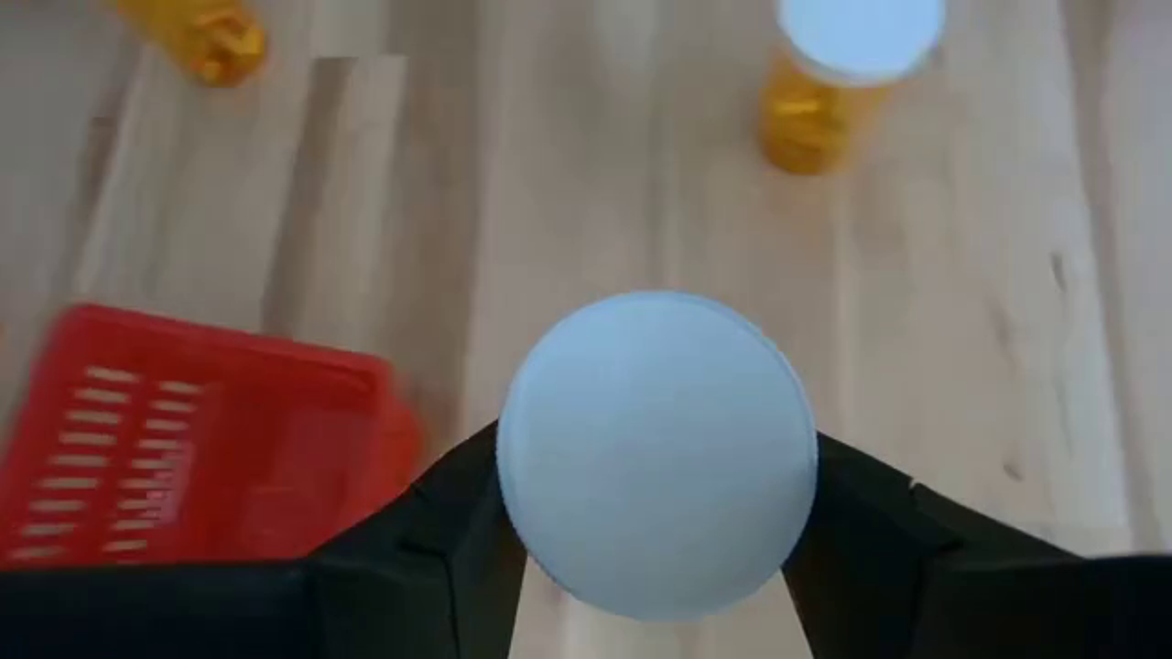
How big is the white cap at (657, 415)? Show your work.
True size ≈ 4.4 cm
Opposite edges: (657, 293), (657, 619)
Size in the image = 619 - 293 = 326 px
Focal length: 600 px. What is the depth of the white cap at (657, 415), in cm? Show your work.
Depth = focal length · true size / size in the image = 600 · 4.4 / 326 = 8.1 cm
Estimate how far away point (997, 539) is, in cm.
6.1
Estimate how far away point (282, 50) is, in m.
0.27
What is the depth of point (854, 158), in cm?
22.7
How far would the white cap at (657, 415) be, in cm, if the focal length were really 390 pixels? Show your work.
Depth = focal length · true size / size in the image = 390 · 4.4 / 326 = 5.3 cm
